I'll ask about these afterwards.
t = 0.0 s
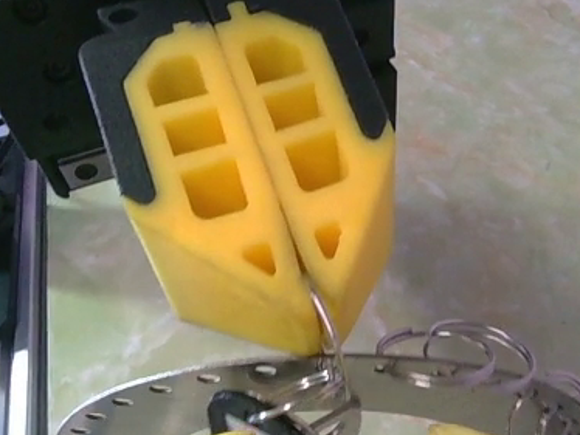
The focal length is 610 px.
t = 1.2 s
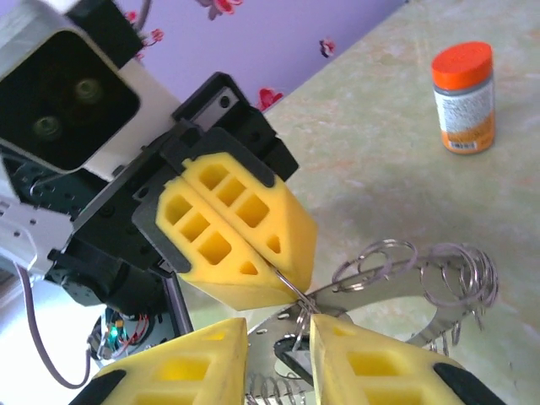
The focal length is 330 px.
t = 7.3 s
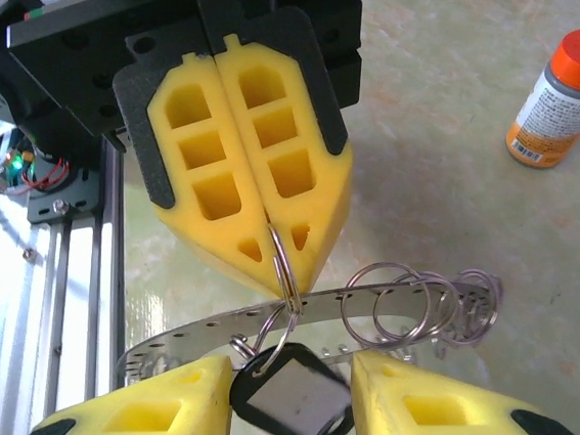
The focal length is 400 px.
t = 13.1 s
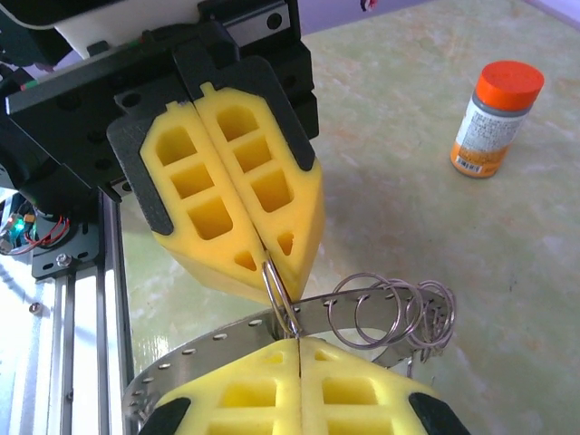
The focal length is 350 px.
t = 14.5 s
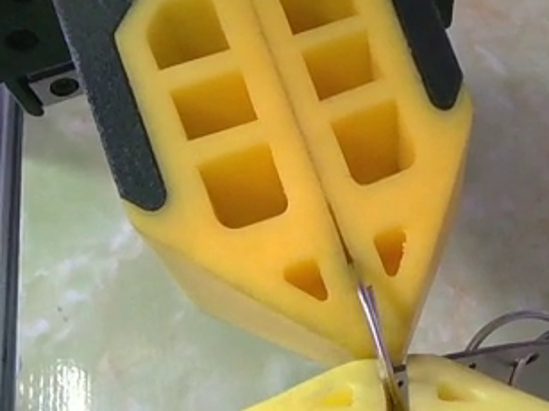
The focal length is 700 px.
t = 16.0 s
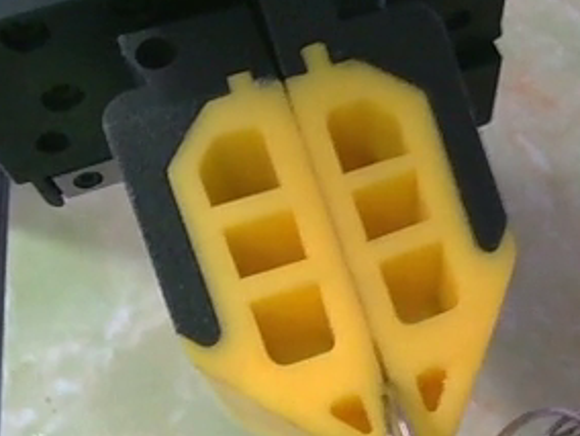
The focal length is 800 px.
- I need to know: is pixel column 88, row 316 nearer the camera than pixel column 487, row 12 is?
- No
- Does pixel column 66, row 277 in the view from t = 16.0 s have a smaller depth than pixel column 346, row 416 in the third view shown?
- No
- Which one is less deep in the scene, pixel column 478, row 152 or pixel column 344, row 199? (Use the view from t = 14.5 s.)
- Pixel column 344, row 199
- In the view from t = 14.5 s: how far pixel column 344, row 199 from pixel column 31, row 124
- 34.7 centimetres
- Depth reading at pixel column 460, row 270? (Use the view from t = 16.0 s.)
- 11.4 centimetres
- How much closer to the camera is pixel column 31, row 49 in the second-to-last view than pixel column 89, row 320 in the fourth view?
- 18.9 centimetres
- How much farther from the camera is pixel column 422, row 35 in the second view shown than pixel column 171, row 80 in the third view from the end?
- 45.1 centimetres
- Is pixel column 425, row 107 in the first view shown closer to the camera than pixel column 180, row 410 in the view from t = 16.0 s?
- No
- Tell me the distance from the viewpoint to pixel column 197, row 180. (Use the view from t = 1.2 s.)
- 12.9 centimetres
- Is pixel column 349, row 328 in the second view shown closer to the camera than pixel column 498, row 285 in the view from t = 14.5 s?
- Yes
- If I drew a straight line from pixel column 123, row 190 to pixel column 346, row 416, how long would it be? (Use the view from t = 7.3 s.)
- 35.5 centimetres
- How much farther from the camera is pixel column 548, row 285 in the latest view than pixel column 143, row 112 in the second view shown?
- 22.2 centimetres
